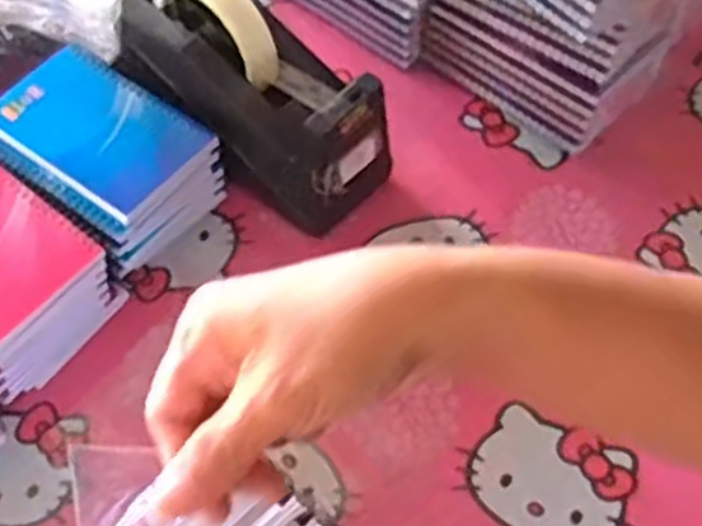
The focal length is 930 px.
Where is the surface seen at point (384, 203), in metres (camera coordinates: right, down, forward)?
(0.021, -0.039, 0.615)

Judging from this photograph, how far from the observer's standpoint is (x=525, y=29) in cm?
60.3

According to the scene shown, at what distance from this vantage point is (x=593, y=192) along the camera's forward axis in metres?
0.624

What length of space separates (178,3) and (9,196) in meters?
0.161

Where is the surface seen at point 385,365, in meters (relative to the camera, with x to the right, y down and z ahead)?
(0.010, 0.031, 0.290)

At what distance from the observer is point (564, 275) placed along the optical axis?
29.5 centimetres

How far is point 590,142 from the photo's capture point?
2.080ft

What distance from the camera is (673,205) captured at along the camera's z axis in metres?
0.622

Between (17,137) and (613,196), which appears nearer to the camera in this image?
(17,137)

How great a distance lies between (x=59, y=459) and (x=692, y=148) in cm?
45.7

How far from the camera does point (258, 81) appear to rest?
557 millimetres

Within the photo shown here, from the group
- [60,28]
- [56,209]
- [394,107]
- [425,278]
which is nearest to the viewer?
[425,278]

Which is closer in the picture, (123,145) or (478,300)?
(478,300)

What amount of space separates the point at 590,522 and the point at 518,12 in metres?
0.304

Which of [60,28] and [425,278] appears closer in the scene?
[425,278]

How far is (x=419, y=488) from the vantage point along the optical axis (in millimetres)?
509

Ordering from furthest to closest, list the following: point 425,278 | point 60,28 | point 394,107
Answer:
point 394,107
point 60,28
point 425,278

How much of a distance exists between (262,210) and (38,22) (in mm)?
191

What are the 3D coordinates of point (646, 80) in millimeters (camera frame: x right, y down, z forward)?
(194, -122, 651)

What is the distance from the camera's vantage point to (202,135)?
0.568 meters

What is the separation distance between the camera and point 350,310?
0.285 metres

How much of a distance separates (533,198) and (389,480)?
0.216 metres

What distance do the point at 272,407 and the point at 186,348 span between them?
1.55 inches
